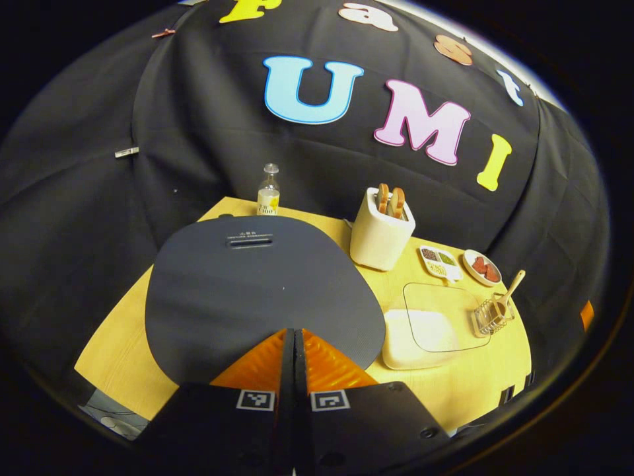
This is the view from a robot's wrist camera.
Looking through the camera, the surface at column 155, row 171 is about 0.604 m away.
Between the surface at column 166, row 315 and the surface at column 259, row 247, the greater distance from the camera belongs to the surface at column 259, row 247.
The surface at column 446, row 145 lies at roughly 0.604 m from the camera.
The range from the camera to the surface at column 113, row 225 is 0.508 m.
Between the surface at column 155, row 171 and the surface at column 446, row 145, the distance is 1.116 m.
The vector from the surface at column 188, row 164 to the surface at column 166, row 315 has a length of 0.717 m.
